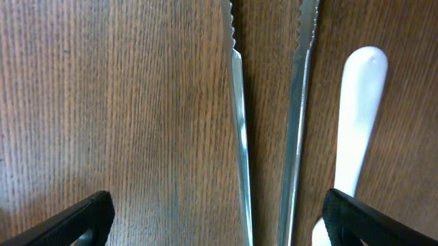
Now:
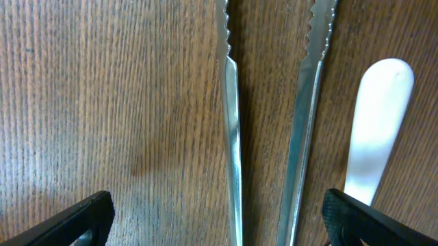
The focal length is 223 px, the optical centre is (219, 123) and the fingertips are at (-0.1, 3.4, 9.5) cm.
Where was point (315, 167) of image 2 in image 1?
[310, 141]
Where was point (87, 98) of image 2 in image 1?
[114, 90]
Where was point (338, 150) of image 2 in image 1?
[329, 127]
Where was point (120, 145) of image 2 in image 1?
[143, 129]
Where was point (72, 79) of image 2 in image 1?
[102, 74]
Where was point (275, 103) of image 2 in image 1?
[273, 88]
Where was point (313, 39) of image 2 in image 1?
[302, 33]
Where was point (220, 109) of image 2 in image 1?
[227, 95]
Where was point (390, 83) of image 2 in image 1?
[368, 67]
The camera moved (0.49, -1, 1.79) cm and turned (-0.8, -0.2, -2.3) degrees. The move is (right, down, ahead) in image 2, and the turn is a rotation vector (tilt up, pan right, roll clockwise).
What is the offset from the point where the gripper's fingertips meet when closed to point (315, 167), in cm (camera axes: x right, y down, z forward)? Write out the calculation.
Same point in image 1: (310, 141)
Lens distortion: small
Corrected for the turn = (310, 141) rotated by (0.8, 0.2, 2.3) degrees = (310, 142)
Parallax in y = 142 - 167 = -25 px
Pixels from centre = 142 - 123 = 19 px
Depth = (focal length × move down - pixels from centre × move ahead) / parallax = (223 × (-1) - 19 × 1.79) / (-25) = (-223 - 34.01) / (-25) = -257.01 / (-25) = 10.3 cm
Right of the camera = (x - centre x) × depth / focal length = (315 - 219) × 10.3 / 223 = 4.4 cm
Down from the camera = (y - centre y) × depth / focal length = (167 - 123) × 10.3 / 223 = 2.0 cm
From the fingertips = (right, down, depth) - fingertips = (4.4, 2.0, 10.3) - (-0.1, 3.4, 9.5) = (4.5, -1.4, 0.8) cm
Would the fingertips close on that exact spot? maybe
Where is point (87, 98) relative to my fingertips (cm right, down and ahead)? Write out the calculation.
Same point in image 1: (114, 90)
Lens distortion: small
Corrected for the turn = (114, 90) rotated by (0.8, 0.2, 2.3) degrees = (116, 83)
Parallax in x = 116 - 87 = 29 px
Pixels from centre = 116 - 219 = -103 px
Depth = (focal length × move right - pixels from centre × move ahead) / parallax = (223 × 0.49 - (-103) × 1.79) / 29 = (109.27 - (-184.37)) / 29 = 293.64 / 29 = 10.1 cm
Right of the camera = (x - centre x) × depth / focal length = (87 - 219) × 10.1 / 223 = -6.0 cm
Down from the camera = (y - centre y) × depth / focal length = (98 - 123) × 10.1 / 223 = -1.1 cm
From the fingertips = (right, down, depth) - fingertips = (-6.0, -1.1, 10.1) - (-0.1, 3.4, 9.5) = (-5.9, -4.5, 0.6) cm
Would the fingertips close on that exact spot? no
